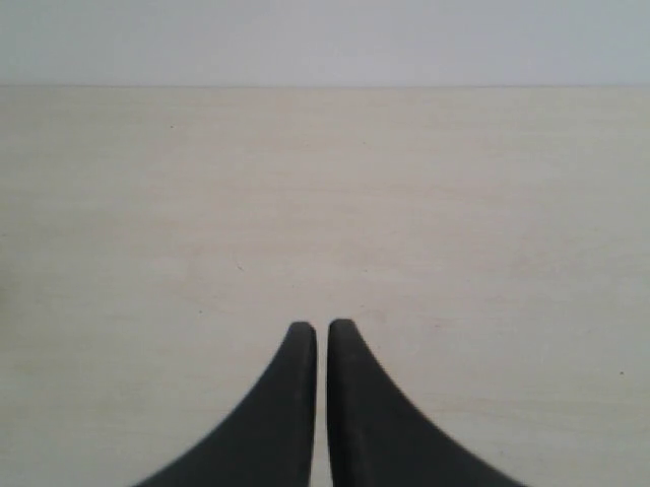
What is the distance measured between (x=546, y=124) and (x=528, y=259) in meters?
0.235

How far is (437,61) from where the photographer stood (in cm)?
62.3

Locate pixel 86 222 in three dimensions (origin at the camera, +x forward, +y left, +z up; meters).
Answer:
(0.439, 0.206, 0.001)

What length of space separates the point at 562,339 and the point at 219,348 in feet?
0.715

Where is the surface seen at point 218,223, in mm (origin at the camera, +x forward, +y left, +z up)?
(431, 90, 0)

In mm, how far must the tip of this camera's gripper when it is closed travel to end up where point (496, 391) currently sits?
209

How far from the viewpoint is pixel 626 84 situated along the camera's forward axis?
0.621 meters

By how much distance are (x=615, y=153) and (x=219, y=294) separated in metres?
0.405

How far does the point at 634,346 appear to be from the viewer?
31.3cm

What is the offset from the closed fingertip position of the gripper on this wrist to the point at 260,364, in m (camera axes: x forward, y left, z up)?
(0.192, 0.039, -0.056)

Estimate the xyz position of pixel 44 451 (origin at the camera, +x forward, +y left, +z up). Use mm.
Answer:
(273, 151, -124)

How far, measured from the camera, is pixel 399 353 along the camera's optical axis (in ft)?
1.033

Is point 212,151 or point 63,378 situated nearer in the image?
point 63,378

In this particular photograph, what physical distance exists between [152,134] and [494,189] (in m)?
0.373

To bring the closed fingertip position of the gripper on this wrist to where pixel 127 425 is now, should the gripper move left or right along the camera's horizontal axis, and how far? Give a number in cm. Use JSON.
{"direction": "left", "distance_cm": 11.0}

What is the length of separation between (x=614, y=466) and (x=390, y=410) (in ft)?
0.794

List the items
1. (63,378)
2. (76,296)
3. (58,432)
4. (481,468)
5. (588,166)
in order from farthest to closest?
(588,166) → (76,296) → (63,378) → (58,432) → (481,468)

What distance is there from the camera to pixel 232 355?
0.319 meters

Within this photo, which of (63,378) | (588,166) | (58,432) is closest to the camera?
(58,432)

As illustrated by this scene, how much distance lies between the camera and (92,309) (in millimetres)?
356

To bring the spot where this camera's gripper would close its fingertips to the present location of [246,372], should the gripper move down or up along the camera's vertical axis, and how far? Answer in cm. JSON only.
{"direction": "down", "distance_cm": 6.0}

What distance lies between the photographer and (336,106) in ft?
2.010

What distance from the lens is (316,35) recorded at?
0.617 metres

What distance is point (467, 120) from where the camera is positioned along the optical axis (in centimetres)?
56.7

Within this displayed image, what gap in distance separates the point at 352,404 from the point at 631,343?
0.303 meters

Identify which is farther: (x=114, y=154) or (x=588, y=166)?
(x=114, y=154)

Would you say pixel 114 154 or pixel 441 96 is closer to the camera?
pixel 114 154
